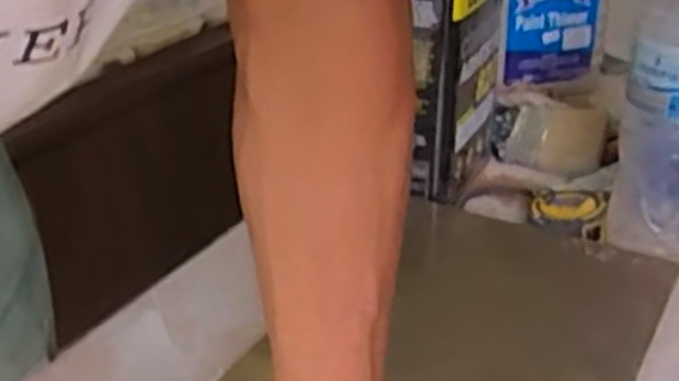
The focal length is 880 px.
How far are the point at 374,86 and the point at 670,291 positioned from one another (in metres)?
0.41

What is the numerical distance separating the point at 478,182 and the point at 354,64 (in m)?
0.56

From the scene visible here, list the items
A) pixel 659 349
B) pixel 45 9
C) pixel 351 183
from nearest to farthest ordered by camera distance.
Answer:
pixel 45 9 → pixel 351 183 → pixel 659 349

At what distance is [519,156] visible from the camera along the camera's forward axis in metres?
0.91

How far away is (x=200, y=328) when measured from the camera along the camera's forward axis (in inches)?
25.33

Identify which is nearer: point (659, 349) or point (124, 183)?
point (659, 349)

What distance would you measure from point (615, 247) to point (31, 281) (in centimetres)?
44.7

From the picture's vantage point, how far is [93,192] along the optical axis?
77.2 centimetres

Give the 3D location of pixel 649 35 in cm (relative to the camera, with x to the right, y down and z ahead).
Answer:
(22.6, -11.2, 65.3)

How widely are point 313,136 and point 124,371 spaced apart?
32.9 cm

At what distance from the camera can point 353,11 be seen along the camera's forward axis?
33.7 cm

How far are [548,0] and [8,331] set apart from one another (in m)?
0.71

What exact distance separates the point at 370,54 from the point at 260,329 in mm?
346

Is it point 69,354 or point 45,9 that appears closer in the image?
point 45,9

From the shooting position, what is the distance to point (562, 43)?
1053 mm

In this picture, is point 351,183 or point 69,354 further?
point 69,354

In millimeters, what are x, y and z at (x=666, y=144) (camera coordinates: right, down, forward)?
(249, -34, 673)

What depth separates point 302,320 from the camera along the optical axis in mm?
373

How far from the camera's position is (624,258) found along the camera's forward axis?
27.68 inches

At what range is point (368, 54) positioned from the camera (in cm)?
34.5

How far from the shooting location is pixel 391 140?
1.181 ft

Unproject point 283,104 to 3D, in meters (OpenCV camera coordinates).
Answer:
(-0.022, -0.033, 0.356)

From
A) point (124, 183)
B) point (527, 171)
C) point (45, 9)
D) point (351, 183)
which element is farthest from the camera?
point (527, 171)
